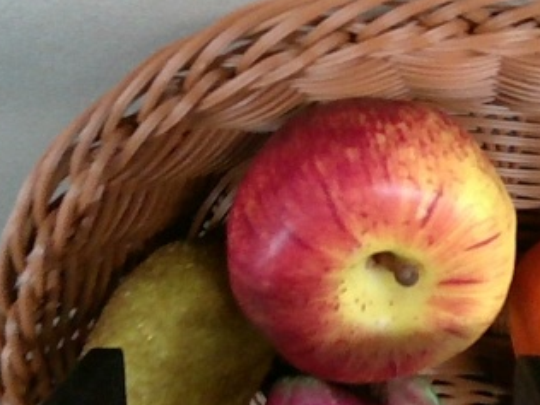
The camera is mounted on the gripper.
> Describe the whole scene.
A brown woven basket holds a red and yellow apple with a yellowish-green fruit beside it. Parts of a pinkish-red item and an orange item show at the edges, and black gripper tips are visible near the bottom corners. Behind the basket is a plain grey surface.
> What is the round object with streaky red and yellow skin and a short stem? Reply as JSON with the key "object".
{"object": "apple"}
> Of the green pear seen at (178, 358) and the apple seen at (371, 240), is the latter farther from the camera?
nope
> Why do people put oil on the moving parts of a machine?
Oil reduces friction, so the parts move more smoothly and wear out more slowly.
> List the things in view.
Woven basket, apple, yellowish-green fruit, pinkish-red item, orange item, black gripper tips
